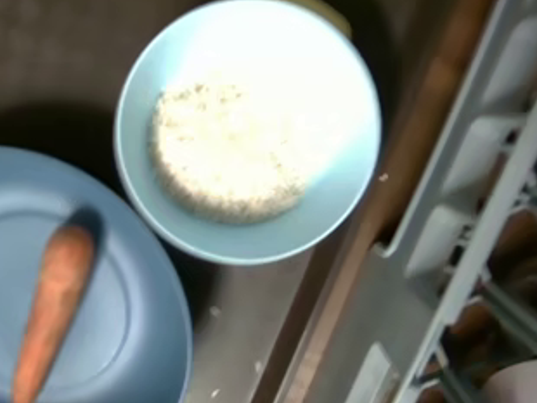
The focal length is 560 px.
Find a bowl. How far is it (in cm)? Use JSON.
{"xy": [253, 38], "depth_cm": 26.3}
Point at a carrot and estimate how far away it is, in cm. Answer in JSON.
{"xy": [68, 251], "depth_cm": 30.4}
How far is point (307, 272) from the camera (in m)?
0.32
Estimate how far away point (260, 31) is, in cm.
25.7
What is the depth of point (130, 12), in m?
0.29
